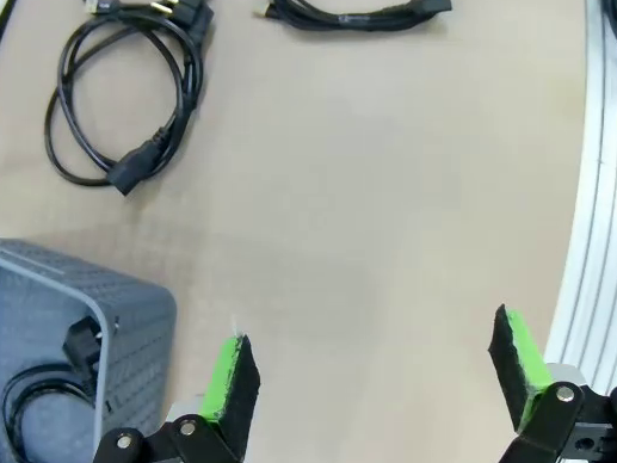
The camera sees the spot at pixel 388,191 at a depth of 33 centimeters.
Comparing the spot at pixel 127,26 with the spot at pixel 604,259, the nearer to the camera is the spot at pixel 127,26.
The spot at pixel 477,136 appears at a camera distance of 32 centimeters.
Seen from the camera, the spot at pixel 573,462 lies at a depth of 44 centimeters.
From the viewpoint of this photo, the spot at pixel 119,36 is 35 centimeters away.
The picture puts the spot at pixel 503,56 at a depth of 32 centimeters.
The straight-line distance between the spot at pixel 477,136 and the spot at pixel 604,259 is 28 centimeters.
